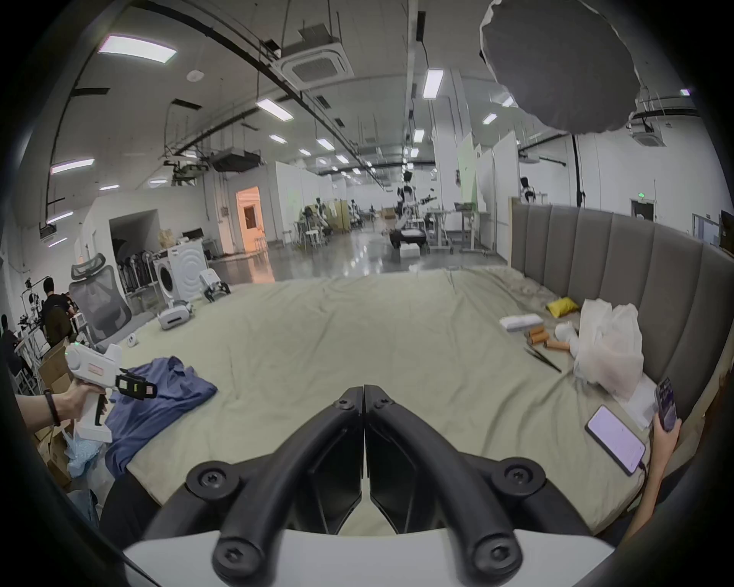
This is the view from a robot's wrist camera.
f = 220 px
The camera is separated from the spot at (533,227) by 748 mm.
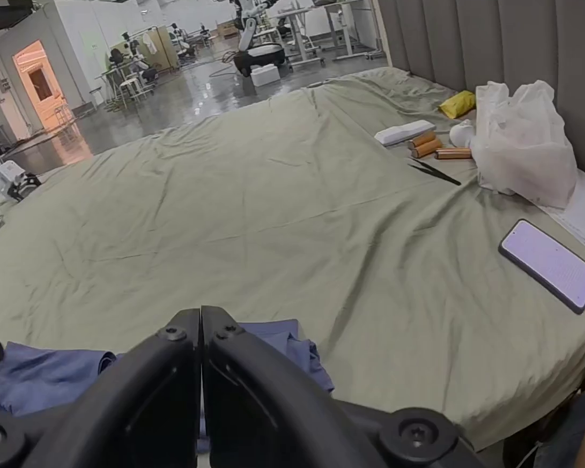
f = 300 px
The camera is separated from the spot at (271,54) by 3561 mm.
